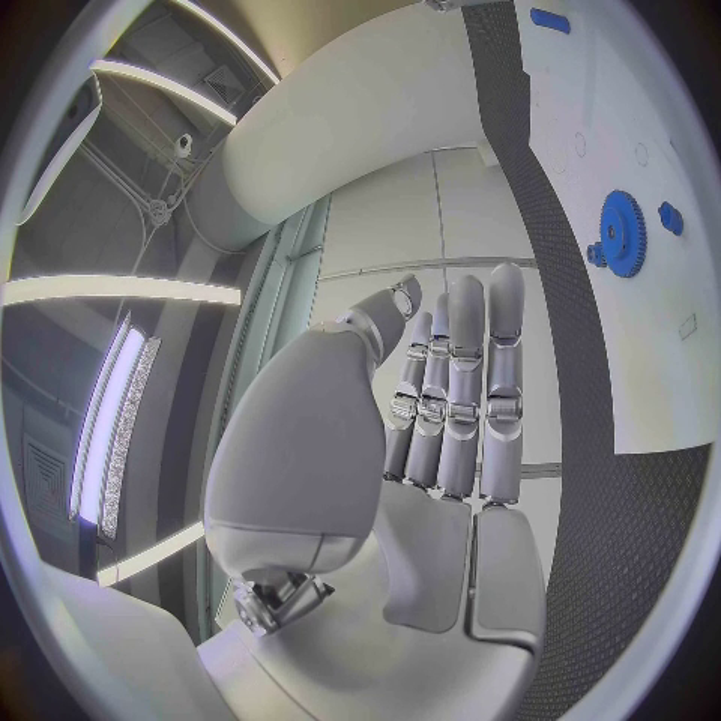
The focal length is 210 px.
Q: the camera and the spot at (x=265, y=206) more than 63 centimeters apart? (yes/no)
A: Yes.
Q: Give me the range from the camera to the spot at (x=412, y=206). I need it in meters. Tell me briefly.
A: The range from the camera to the spot at (x=412, y=206) is 1.205 meters.
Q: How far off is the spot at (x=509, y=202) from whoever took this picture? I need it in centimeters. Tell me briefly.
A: The estimated depth of the spot at (x=509, y=202) from the camera is 89.5 centimeters.
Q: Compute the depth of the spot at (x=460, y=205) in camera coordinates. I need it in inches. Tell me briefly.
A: Measured from the camera, the spot at (x=460, y=205) is 41.0 inches away.
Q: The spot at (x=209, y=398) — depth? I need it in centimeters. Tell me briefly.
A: From where the picture was taken, the spot at (x=209, y=398) is about 133.7 centimeters away.
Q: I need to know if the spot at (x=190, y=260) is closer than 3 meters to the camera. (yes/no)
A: Yes.
